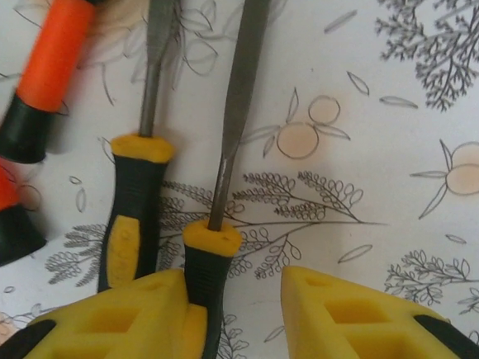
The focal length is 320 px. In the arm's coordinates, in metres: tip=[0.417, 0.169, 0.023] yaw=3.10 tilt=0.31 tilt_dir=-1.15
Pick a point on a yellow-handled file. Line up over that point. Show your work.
Yellow-handled file: pixel (211, 239)
Where the gripper would land: (237, 268)
Error right in the picture: about -0.006 m
Error up in the picture: about 0.014 m
Picture right, in the arm's axes = (cos(yaw), sin(yaw)) = (cos(3.10), sin(3.10)) = (-0.999, 0.042)
Picture up, in the arm's axes = (-sin(yaw), cos(yaw)) = (-0.042, -0.999)
Move = error right * picture right + error up * picture up = -0.006 * (-0.999, 0.042) + 0.014 * (-0.042, -0.999) = (0.005, -0.014) m
New position = tip + move = (0.417, 0.169) + (0.005, -0.014) = (0.422, 0.155) m
Distance to move = sqrt(0.005^2 + (-0.014)^2) = 0.015 m
Lined up before moving (within 0.02 m)? 0.015 < 0.02, so yes
